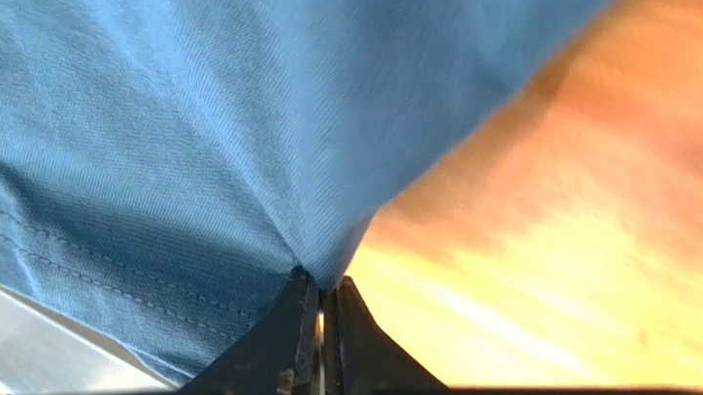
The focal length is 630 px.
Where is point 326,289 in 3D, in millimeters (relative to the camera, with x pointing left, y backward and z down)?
(6, -138, 20)

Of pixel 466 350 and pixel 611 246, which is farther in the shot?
pixel 466 350

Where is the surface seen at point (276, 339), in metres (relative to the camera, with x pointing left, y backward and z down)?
(0.012, -0.100, 0.023)

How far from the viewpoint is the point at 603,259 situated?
0.415 ft

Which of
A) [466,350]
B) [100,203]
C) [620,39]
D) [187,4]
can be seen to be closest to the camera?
[620,39]

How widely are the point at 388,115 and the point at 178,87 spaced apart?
46 mm

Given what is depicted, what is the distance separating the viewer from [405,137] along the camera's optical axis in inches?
4.73

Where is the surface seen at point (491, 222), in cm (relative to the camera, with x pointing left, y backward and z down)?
(-3.0, -13.4, 0.5)

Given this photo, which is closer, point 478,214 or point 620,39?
point 620,39

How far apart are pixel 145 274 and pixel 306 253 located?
4.3 centimetres

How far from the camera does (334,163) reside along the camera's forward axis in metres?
0.125

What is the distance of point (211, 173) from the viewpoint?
0.451ft

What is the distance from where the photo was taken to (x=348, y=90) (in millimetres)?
115

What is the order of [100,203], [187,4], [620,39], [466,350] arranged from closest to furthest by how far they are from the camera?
[620,39]
[187,4]
[100,203]
[466,350]

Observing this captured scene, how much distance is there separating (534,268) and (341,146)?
0.169 ft

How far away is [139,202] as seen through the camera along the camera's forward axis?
146 millimetres

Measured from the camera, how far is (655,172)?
0.350ft

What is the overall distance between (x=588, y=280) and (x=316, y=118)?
0.067 m

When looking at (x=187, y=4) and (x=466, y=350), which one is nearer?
(x=187, y=4)

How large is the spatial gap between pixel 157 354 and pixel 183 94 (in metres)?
0.065

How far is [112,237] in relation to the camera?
0.497ft

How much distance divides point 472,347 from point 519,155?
0.245 feet

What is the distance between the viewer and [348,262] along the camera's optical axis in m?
0.142
